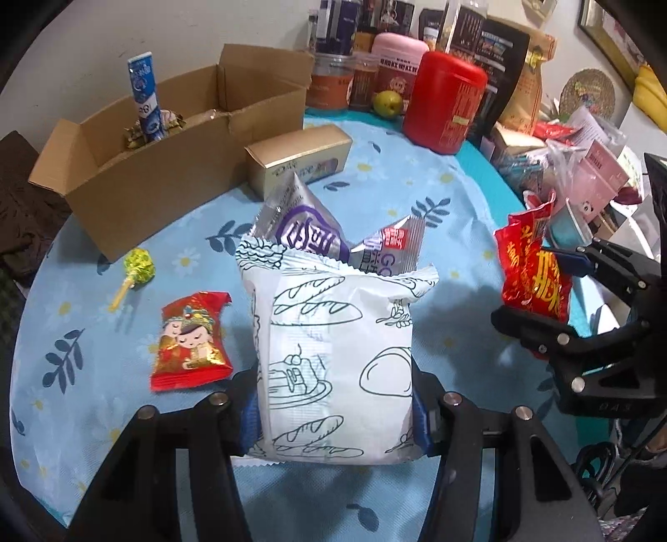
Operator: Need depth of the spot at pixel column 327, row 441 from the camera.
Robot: Its depth is about 2.8 inches.
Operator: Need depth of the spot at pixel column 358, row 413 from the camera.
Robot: Its depth is about 2.9 inches.
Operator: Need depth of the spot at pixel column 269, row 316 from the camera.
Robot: Its depth is about 3.2 inches.
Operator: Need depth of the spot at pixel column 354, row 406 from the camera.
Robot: Its depth is about 2.9 inches.
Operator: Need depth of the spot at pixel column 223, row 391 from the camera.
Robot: Its depth is about 3.0 inches.
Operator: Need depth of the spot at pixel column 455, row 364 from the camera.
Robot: Its depth is about 6.2 inches.
